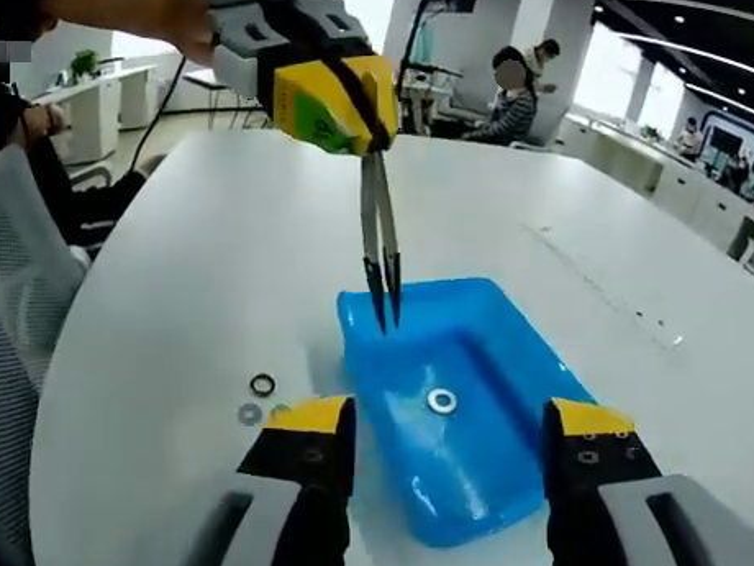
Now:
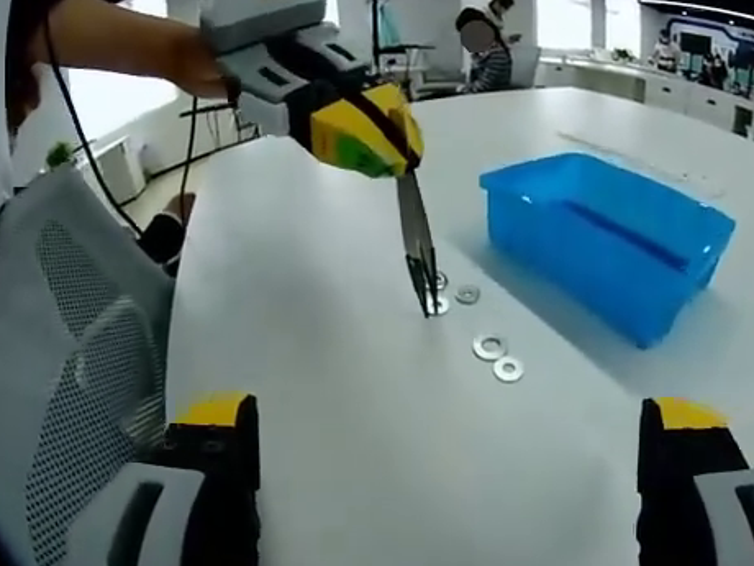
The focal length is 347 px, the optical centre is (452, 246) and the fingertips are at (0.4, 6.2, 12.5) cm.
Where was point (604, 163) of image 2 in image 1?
[512, 303]
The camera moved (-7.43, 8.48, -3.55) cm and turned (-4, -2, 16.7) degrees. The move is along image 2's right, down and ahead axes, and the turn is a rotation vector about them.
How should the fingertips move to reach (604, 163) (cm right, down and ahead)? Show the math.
In image 1: (512, 303)
Lens distortion: too large to triangulate
Estimated depth: about 28.2 cm
Right of the camera: about 13.5 cm
Down from the camera: about -7.4 cm
From the fingertips = (right, down, depth) - fingertips = (13.5, -7.4, 28.2) - (0.4, 6.2, 12.5) = (13.1, -13.6, 15.7) cm
Is that point where the fingertips would close? no
